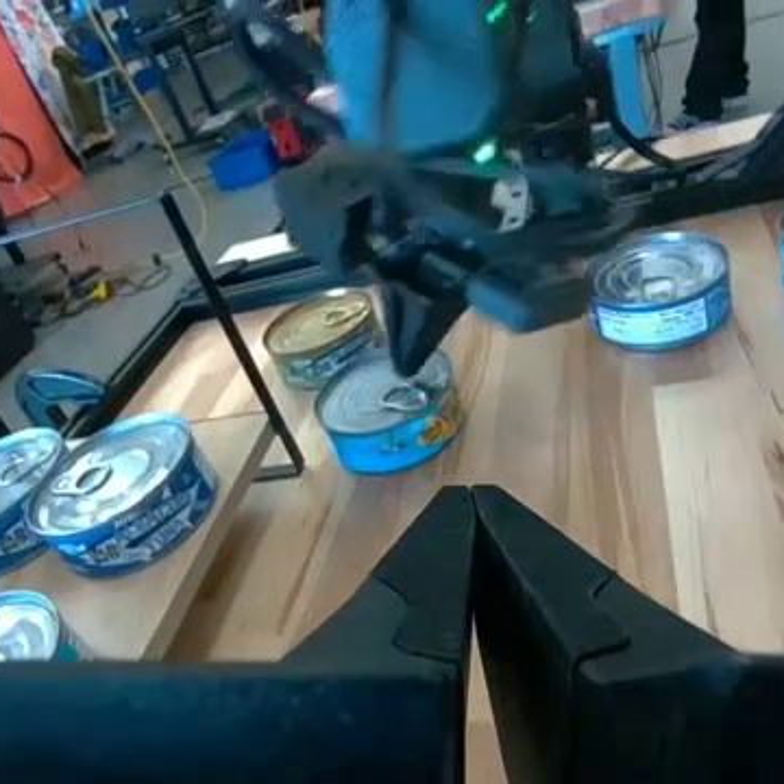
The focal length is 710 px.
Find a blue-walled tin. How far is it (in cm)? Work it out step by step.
Pixel: (390, 414)
Endpoints: (332, 440), (452, 380)
Size in pixels = sqrt((452 - 332)^2 + (440 - 380)^2) = 134 px
True size ≈ 7.7 cm
Depth = focal length * true size / size in pixels = 710 * 7.7 / 134 = 40.8 cm
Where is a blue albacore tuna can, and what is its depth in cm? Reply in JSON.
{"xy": [660, 282], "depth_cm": 41.4}
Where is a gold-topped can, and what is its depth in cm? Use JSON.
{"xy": [316, 336], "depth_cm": 50.3}
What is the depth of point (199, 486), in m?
0.344
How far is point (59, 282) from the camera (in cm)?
371.9
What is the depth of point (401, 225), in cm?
31.3
